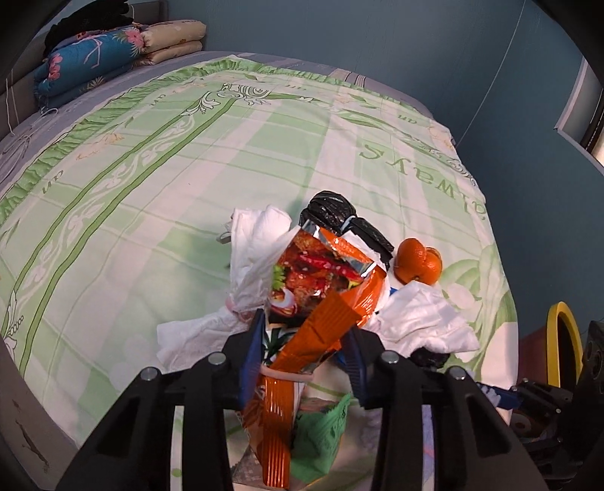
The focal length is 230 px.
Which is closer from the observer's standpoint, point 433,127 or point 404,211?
point 404,211

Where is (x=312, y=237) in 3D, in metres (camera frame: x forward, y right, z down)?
(0.105, 0.005, -0.009)

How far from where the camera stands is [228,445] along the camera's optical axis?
0.390ft

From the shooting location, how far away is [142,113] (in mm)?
379

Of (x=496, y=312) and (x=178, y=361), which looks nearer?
(x=178, y=361)

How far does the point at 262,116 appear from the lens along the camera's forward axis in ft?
1.34

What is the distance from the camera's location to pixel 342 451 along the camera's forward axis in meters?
0.13

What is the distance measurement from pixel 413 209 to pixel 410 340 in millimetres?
259

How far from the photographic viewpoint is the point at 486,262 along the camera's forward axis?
30.5 cm

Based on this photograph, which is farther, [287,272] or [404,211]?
[404,211]

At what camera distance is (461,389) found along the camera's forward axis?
0.177 ft

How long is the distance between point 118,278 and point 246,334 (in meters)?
0.18

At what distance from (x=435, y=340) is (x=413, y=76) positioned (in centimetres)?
164.1

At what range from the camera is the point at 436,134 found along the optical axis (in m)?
0.58

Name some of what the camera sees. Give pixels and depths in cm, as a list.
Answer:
- orange snack wrapper [332, 302]: 8.5 cm

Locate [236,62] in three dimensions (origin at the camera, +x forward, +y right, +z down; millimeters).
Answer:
(668, -267, -793)

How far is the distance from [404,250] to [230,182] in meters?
0.23

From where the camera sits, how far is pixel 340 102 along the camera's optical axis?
0.54 m
